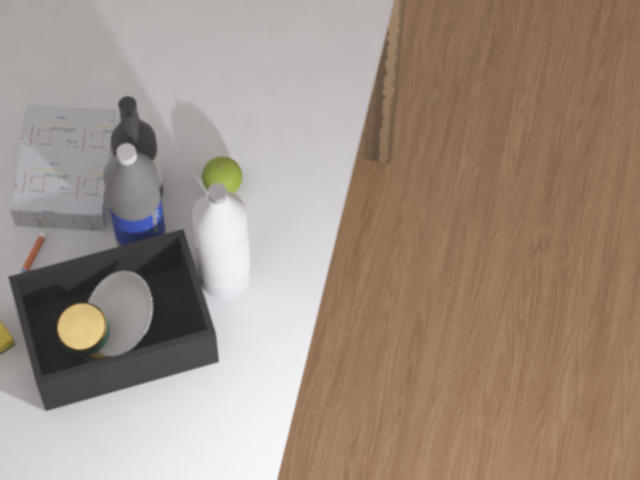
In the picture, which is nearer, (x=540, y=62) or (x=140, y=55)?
(x=140, y=55)

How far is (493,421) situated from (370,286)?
40.1 centimetres

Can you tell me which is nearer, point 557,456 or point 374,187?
point 557,456

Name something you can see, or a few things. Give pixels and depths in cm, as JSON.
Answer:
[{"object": "marker", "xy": [34, 252], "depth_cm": 321.5}, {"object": "bowl", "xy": [123, 310], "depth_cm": 311.5}]

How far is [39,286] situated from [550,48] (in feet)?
5.390

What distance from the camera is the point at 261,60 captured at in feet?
11.170

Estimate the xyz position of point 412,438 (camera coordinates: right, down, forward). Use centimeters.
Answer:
(19.3, 41.3, 388.5)

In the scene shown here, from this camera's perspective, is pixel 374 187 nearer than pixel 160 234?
No

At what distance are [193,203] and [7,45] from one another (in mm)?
477

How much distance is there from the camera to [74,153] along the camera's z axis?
324.5 cm

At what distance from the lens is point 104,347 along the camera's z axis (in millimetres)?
3096

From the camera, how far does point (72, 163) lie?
3.237 m

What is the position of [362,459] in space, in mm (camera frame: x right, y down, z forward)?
(88, 454, 3863)

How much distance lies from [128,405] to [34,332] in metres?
0.210

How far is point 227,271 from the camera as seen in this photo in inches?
121.87

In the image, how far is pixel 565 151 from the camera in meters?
4.191

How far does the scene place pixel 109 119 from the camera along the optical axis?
3.276m

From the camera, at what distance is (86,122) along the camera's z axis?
3.273 meters
